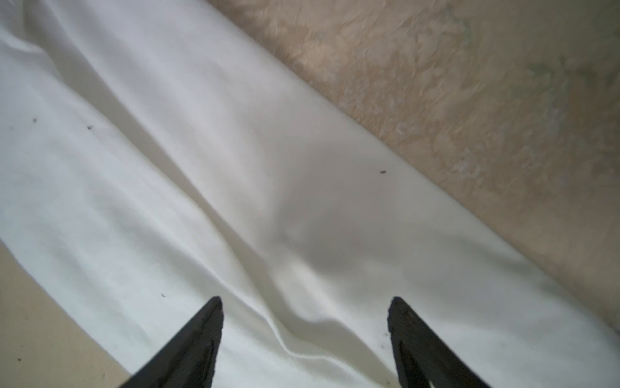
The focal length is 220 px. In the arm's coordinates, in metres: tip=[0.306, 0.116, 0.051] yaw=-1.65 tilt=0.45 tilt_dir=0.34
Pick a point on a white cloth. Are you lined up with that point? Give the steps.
White cloth: pixel (190, 181)
Spot straight below the gripper: (315, 280)
Gap right in the image ≈ -0.073 m
Gap up in the image ≈ 0.054 m
Image right, in the arm's axes = (cos(yaw), sin(yaw)) = (cos(-1.65), sin(-1.65)) = (-0.079, -0.997)
Image up, in the arm's axes = (-sin(yaw), cos(yaw)) = (0.997, -0.079)
Move = gap right × image right + gap up × image up = -0.073 × (-0.079, -0.997) + 0.054 × (0.997, -0.079) = (0.060, 0.069) m
Goal = tip + move = (0.306, 0.116) + (0.060, 0.069) = (0.366, 0.185) m
Length of the move = √(0.060² + 0.069²) = 0.091 m
Lined up (within 0.02 m)? 0.091 ≥ 0.02, so no
